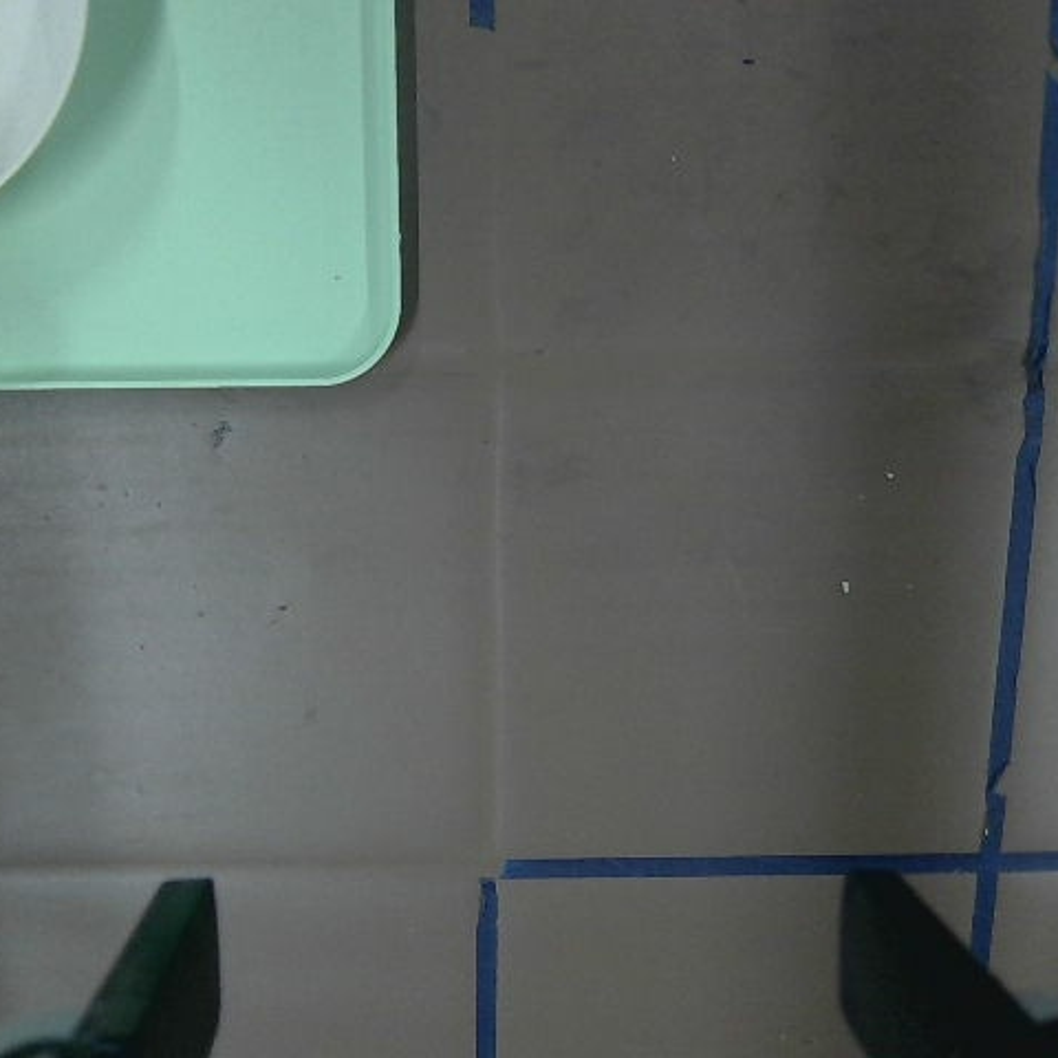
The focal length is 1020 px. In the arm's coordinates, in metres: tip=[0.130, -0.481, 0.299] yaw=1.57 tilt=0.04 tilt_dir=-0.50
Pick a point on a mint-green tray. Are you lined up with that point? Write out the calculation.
Mint-green tray: pixel (195, 232)
Going straight down, the gripper lands at: (488, 576)
Error right in the picture ~ -0.122 m
Error up in the picture ~ 0.150 m
Picture right, in the arm's axes = (cos(yaw), sin(yaw)) = (cos(1.57), sin(1.57)) = (0.001, 1.000)
Picture up, in the arm's axes = (-sin(yaw), cos(yaw)) = (-1.000, 0.001)
Move = error right * picture right + error up * picture up = -0.122 * (0.001, 1.000) + 0.150 * (-1.000, 0.001) = (-0.150, -0.122) m
Goal = tip + move = (0.130, -0.481) + (-0.150, -0.122) = (-0.020, -0.603) m
Length of the move = sqrt((-0.150)**2 + (-0.122)**2) = 0.193 m
Lined up (within 0.02 m)? 0.193 >= 0.02, so no
